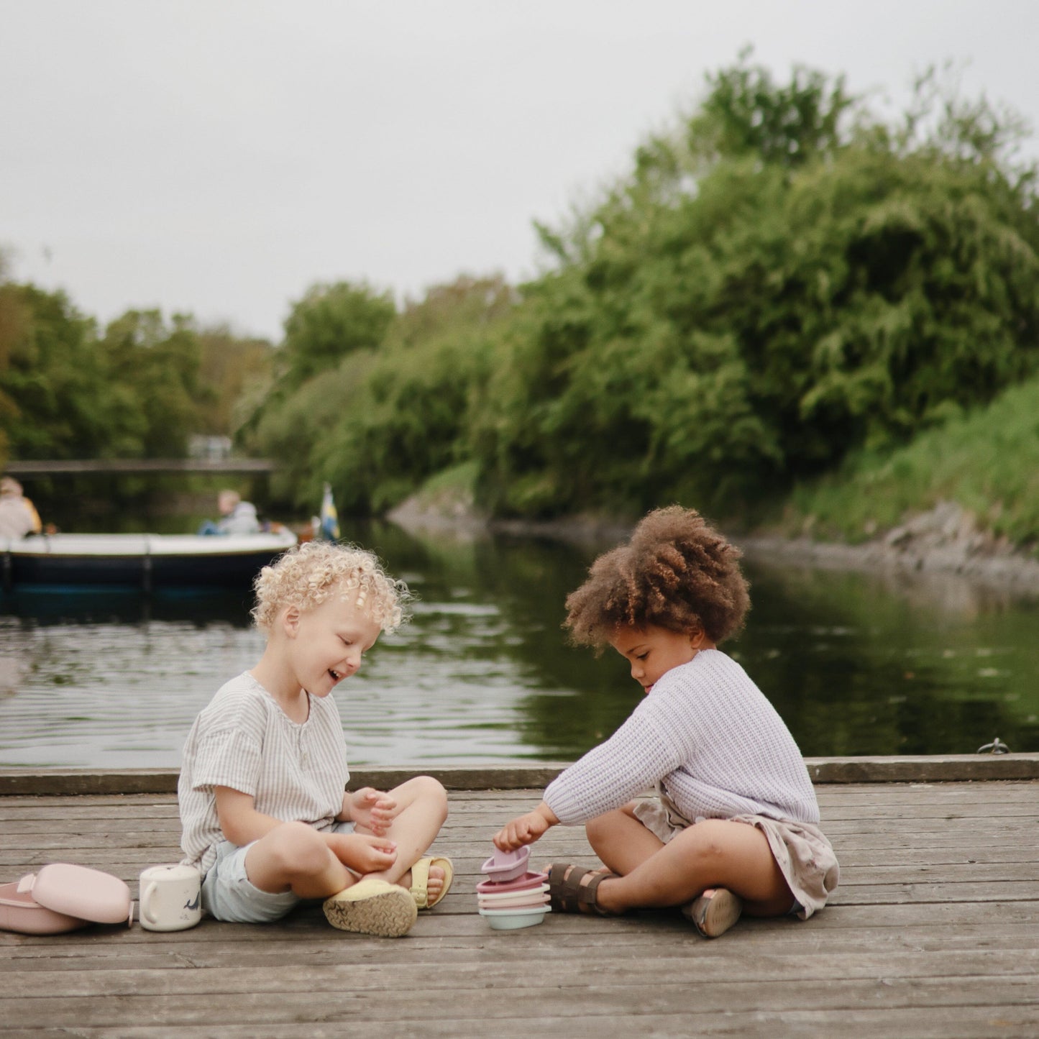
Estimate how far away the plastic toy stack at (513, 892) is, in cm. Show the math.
Edge pixels: (523, 846), (523, 927)
Actual size ≈ 18.9 cm
Apparent size = 927 - 846 = 81 px
Focal length ≈ 1310 px
Distance from the camera = focal length × actual size / apparent size = 1310 × 18.9 / 81 = 305.7 cm
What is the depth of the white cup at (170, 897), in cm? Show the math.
Edge pixels: (170, 864), (170, 931)
Actual size ≈ 15.3 cm
Apparent size = 931 - 864 = 67 px
Distance from the camera = focal length × actual size / apparent size = 1310 × 15.3 / 67 = 299.1 cm
